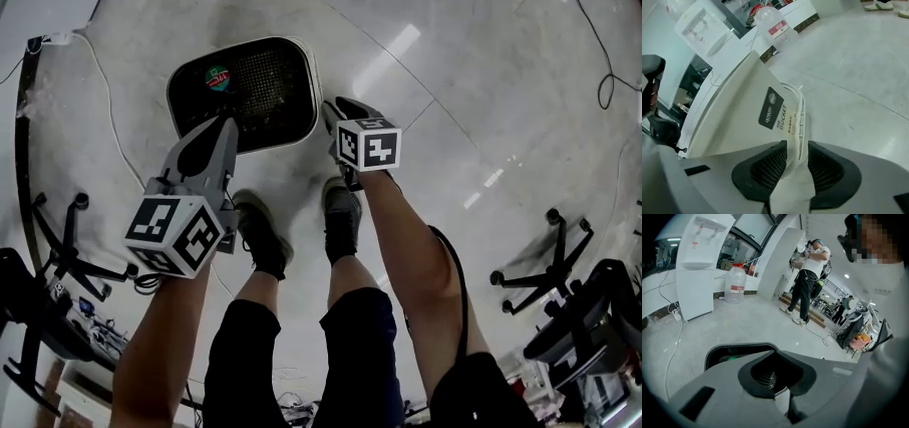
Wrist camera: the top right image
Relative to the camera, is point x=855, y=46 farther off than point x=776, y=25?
No
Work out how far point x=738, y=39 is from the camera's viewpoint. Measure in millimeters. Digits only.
597
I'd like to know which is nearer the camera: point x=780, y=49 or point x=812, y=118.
point x=812, y=118
